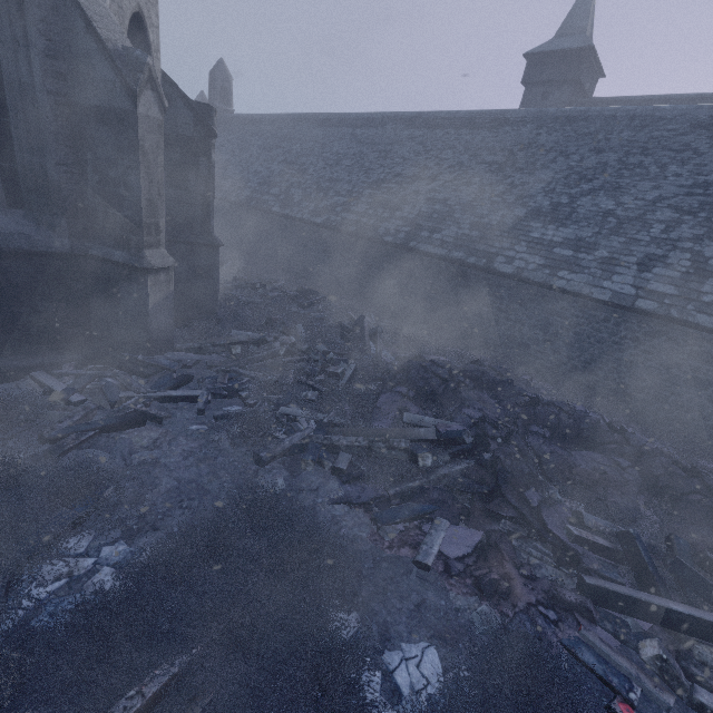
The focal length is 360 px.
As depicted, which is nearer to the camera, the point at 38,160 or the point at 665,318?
the point at 38,160

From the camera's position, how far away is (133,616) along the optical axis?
308 cm

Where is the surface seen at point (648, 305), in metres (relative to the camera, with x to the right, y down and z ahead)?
(7.31, -1.27, 8.91)

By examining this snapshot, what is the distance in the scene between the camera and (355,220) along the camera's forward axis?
609 inches

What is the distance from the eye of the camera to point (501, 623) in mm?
3648

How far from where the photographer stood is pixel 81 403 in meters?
5.98

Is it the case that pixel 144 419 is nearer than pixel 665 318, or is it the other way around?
pixel 144 419

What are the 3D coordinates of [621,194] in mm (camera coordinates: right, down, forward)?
(8292, -5080, 11172)

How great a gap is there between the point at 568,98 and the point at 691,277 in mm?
22196

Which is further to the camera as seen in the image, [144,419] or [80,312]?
[80,312]

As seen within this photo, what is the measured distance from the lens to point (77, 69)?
18.0 ft

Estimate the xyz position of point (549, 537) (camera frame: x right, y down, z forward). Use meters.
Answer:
(2.56, 2.39, 4.71)

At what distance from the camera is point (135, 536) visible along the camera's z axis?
405 centimetres

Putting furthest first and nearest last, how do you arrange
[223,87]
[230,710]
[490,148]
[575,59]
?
[223,87] > [575,59] > [490,148] > [230,710]

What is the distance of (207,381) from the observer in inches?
281

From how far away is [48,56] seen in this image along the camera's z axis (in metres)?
5.27

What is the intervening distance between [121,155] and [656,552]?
9.97 m

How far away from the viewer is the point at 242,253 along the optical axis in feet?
70.5

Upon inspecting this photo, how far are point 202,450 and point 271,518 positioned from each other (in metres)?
1.96

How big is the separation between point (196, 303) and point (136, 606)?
7969mm

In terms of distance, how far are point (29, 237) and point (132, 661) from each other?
642 cm

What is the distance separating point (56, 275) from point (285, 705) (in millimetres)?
7181

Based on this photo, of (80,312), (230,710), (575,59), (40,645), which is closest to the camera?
(230,710)
